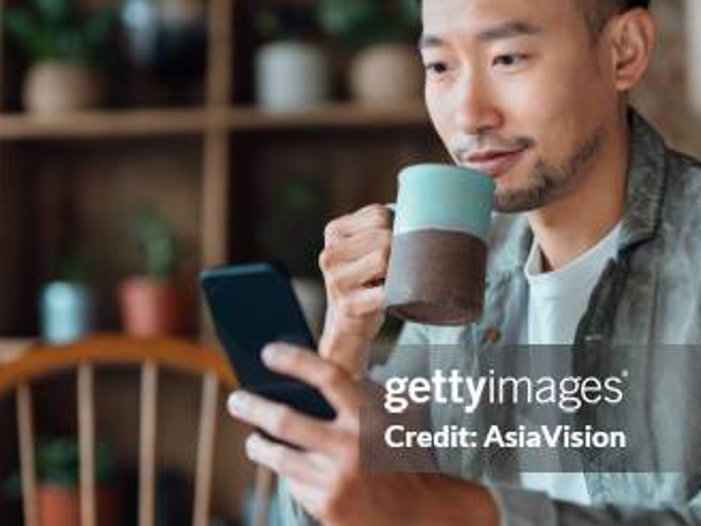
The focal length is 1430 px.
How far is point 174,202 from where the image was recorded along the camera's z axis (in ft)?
12.5

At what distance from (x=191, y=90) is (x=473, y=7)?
2395mm

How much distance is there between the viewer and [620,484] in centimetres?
145

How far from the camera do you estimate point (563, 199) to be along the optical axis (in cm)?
160

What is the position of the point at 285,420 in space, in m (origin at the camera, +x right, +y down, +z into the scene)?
(-0.04, 0.11, 0.97)

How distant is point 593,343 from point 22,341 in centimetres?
232

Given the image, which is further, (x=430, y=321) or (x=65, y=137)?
(x=65, y=137)

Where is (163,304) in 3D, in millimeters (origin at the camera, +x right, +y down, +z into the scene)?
(-462, 103, 3508)

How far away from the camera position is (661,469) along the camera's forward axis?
4.76ft

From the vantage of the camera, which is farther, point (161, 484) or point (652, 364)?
point (161, 484)

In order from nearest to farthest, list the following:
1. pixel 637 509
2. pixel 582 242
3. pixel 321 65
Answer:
pixel 637 509 < pixel 582 242 < pixel 321 65

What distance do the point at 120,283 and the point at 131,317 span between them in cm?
23

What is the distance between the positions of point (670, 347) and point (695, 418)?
0.07 meters

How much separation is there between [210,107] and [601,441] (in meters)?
2.17

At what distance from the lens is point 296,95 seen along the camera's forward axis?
3490mm

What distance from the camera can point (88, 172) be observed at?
383 centimetres

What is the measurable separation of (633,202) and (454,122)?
216mm

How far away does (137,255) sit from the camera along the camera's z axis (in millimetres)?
3796

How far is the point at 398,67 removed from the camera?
343cm

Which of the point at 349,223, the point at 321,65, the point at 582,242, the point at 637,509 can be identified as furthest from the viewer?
the point at 321,65

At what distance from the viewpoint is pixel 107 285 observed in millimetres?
3795

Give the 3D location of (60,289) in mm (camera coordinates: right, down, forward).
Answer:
(-720, 67, 3514)

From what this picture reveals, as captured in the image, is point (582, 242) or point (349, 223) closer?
point (349, 223)
